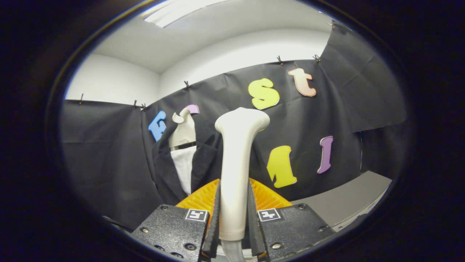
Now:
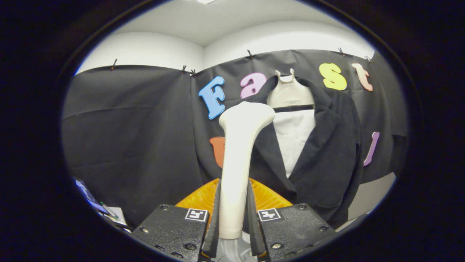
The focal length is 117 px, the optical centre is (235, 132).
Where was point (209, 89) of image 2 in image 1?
[155, 124]
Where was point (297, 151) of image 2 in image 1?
[189, 181]
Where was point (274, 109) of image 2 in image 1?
[171, 148]
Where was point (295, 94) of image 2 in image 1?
[186, 133]
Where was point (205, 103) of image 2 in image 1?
[153, 137]
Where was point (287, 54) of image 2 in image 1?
[218, 79]
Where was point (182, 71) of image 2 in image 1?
[134, 106]
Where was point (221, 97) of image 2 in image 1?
[164, 131]
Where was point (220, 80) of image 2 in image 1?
[162, 115]
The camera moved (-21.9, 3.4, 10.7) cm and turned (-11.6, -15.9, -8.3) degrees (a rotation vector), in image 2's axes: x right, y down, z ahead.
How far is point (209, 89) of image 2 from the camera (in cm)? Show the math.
Same point in image 1: (155, 124)
Lens distortion: too large to triangulate
Estimated depth ≈ 90.7 cm
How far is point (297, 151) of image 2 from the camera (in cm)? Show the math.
Same point in image 1: (189, 181)
Lens distortion: too large to triangulate
Estimated depth ≈ 25.8 cm
